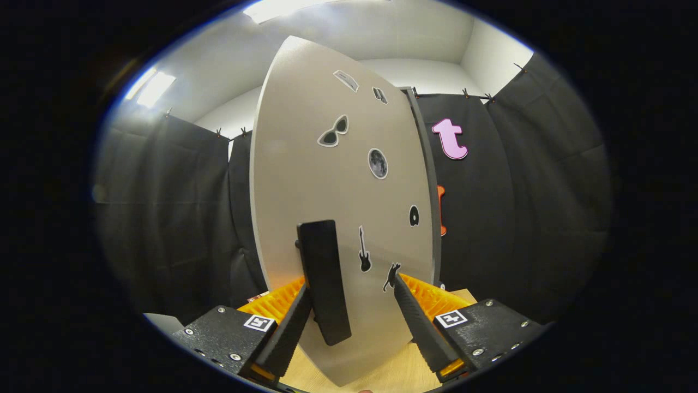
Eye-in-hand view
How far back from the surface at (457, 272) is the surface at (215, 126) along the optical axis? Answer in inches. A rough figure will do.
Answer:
25
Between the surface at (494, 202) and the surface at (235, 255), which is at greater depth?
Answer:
surface at (235, 255)
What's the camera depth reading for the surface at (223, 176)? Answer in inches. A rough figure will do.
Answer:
38
